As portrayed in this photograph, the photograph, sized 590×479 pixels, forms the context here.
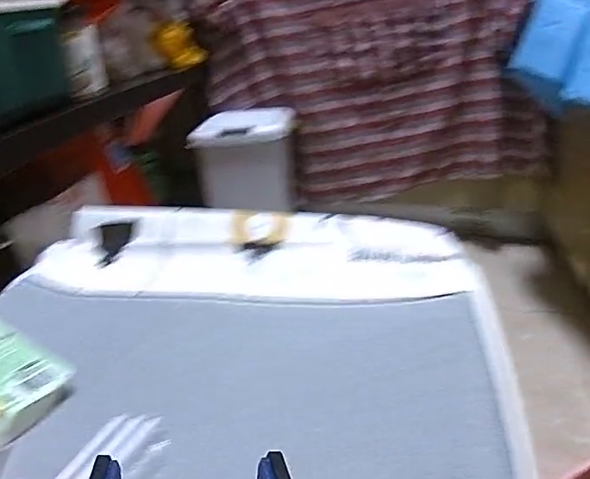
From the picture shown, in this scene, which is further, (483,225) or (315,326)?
(483,225)

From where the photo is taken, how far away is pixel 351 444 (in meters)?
0.294

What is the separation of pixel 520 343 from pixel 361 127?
23.47 inches

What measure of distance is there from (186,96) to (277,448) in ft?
3.512

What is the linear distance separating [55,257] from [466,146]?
0.967 metres

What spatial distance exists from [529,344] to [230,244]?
2.189ft

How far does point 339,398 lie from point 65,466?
0.181 m

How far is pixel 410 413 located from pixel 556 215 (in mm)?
985

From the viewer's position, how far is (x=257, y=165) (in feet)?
3.581

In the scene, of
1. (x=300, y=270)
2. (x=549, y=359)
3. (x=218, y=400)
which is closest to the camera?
(x=218, y=400)

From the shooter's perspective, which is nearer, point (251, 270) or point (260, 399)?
point (260, 399)

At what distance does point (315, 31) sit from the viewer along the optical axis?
1.162 metres

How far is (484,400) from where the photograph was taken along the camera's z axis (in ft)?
1.036

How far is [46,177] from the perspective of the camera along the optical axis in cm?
78.4

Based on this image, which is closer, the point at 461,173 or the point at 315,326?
the point at 315,326

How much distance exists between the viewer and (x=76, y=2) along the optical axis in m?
0.766

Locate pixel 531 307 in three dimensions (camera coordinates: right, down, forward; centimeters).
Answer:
(50.9, 12.0, 104.7)

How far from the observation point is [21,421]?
1.002 feet

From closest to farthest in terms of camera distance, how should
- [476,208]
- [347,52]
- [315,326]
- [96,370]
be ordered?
[96,370] → [315,326] → [347,52] → [476,208]

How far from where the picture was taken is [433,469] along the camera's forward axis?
269 mm

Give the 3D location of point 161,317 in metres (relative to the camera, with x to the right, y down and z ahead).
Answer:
(-0.114, 0.066, 0.441)

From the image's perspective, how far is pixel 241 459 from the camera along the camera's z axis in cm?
28.7

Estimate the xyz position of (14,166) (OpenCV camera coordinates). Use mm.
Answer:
(-315, -96, 547)
